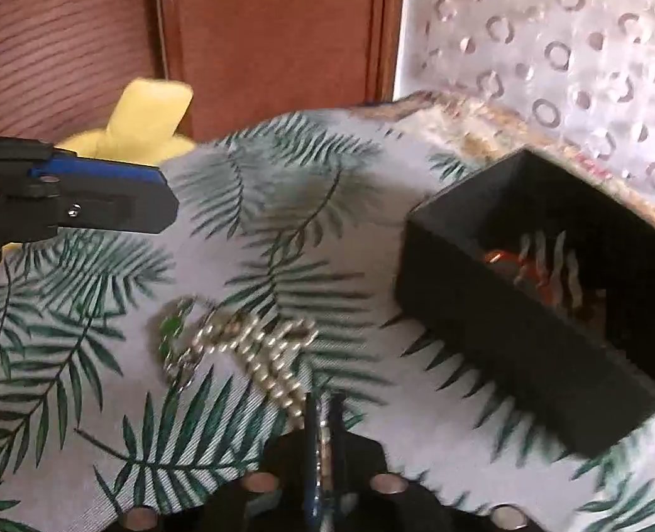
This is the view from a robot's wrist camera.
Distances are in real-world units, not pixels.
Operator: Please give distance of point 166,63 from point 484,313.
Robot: 32.2 inches
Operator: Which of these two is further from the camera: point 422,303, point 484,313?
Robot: Point 422,303
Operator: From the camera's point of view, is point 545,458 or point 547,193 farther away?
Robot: Point 547,193
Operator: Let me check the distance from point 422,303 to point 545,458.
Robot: 3.5 inches
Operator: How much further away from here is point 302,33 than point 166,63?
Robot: 8.8 inches
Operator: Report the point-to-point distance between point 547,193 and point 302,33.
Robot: 37.1 inches
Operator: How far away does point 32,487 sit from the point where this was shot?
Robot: 4.4 inches
